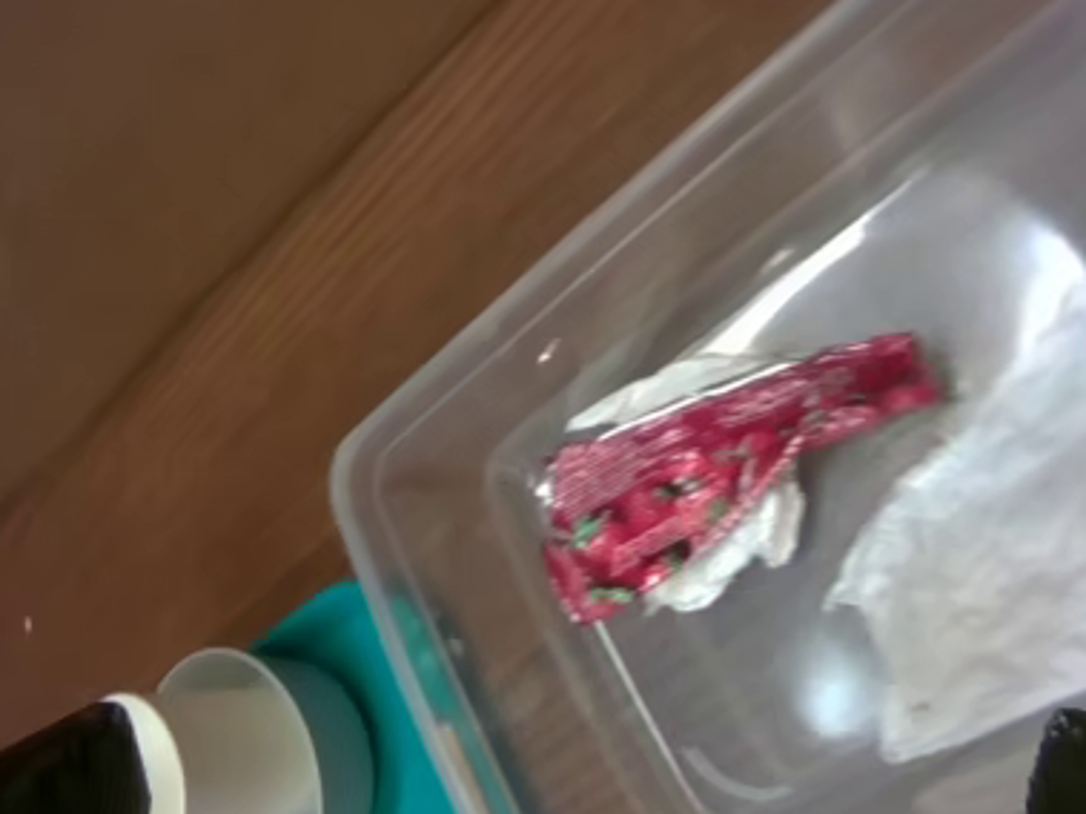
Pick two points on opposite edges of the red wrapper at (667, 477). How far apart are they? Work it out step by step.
Physical size ≈ 12.9 cm
Opposite edges: (548, 557), (882, 335)
Apparent size = √((882 − 548)² + (557 − 335)²) = 401 px
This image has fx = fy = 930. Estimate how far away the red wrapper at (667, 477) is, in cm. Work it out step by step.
Distance = focal length × physical size ÷ apparent size = 930 × 12.9 ÷ 401 = 29.9 cm
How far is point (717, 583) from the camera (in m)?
0.321
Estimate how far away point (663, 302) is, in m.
0.349
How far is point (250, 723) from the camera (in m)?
0.392
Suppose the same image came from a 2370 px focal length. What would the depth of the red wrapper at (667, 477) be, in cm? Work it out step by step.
Distance = focal length × physical size ÷ apparent size = 2370 × 12.9 ÷ 401 = 76.2 cm
